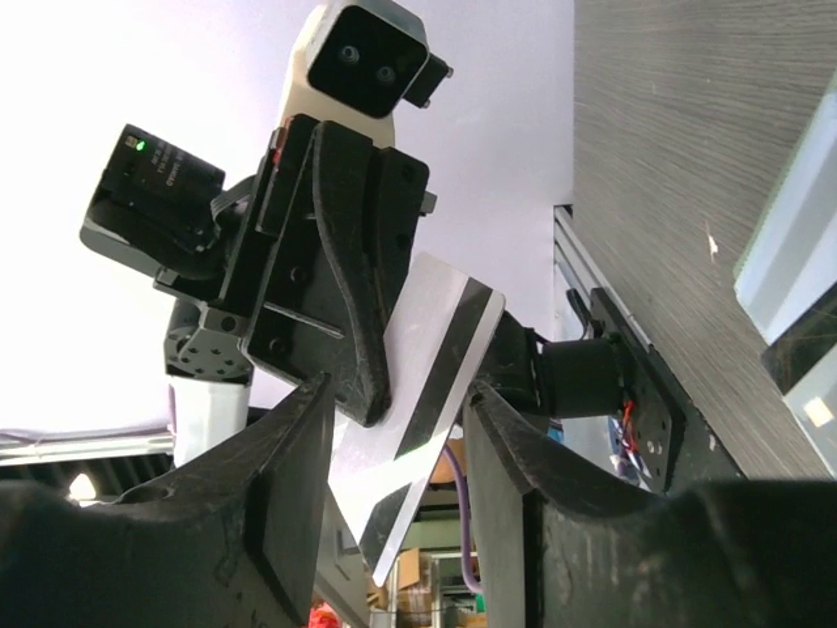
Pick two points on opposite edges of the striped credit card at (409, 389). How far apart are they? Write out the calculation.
True size: about 7.9 cm
Opposite edges: (349, 529), (461, 272)
Size in the image = sqrt((461 - 349)^2 + (529 - 272)^2) = 280 px
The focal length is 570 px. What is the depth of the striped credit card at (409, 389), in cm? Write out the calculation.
Depth = focal length * true size / size in the image = 570 * 7.9 / 280 = 16.1 cm
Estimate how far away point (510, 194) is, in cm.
67.6
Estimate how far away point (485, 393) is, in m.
0.127
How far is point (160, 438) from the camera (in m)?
0.825
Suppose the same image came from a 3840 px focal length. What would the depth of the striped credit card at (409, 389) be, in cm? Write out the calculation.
Depth = focal length * true size / size in the image = 3840 * 7.9 / 280 = 108.3 cm
